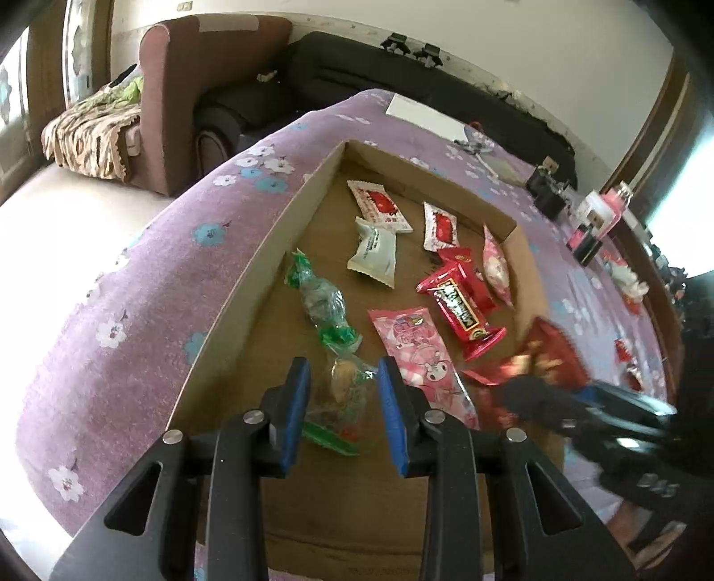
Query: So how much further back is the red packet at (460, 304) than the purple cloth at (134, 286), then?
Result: Around 1.5 inches
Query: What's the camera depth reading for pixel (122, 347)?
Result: Around 4.2 inches
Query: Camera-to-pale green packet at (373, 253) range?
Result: Around 7.0 inches
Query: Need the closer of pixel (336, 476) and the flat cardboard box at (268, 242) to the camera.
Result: Pixel (336, 476)
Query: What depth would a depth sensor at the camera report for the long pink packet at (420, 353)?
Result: Around 5.6 inches
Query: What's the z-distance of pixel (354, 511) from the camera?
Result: Around 4.0 inches
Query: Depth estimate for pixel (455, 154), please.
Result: Around 16.2 inches
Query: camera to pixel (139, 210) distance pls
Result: Around 41.6 inches
